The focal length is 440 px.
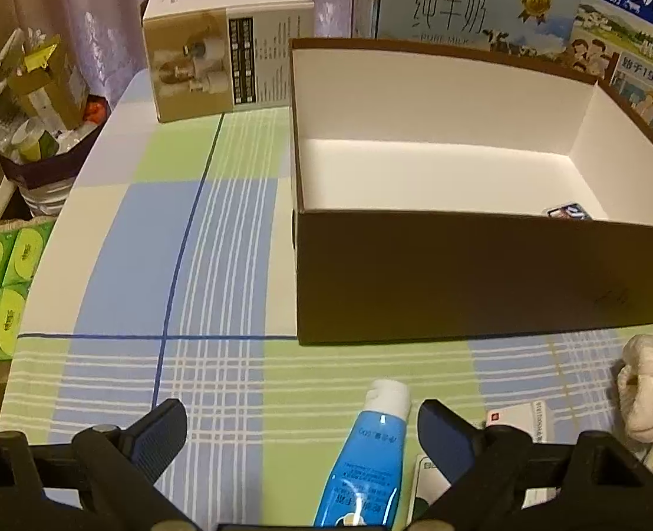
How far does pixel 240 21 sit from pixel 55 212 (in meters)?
0.75

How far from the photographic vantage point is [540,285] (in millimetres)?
262

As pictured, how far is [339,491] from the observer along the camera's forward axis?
218 millimetres

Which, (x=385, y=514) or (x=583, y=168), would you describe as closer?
(x=385, y=514)

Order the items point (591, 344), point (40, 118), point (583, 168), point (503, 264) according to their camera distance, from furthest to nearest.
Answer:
point (40, 118), point (583, 168), point (591, 344), point (503, 264)

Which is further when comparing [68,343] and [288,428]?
[68,343]

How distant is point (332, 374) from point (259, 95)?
1.122 ft

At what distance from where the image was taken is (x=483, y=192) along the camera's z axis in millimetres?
417

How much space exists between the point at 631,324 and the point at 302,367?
0.954ft

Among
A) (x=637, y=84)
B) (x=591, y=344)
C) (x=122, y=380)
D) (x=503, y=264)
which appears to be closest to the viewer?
(x=503, y=264)

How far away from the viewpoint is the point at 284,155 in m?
0.44

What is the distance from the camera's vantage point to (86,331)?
293 mm

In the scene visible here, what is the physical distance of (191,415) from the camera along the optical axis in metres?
0.26

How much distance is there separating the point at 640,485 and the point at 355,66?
40.3 centimetres

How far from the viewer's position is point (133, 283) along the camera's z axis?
324mm

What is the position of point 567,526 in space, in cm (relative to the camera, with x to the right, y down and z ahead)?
(3.9, 4.0, 5.3)

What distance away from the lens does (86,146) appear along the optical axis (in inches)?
33.55

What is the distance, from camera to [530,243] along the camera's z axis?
0.23 meters

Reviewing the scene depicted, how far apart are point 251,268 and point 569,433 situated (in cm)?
26.9

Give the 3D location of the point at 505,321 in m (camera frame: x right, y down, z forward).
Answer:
(0.127, 0.038, 0.293)

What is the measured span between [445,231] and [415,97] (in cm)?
25.2

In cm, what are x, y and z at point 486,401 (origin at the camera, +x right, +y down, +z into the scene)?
(11.0, 9.1, 27.7)

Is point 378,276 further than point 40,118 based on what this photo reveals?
No
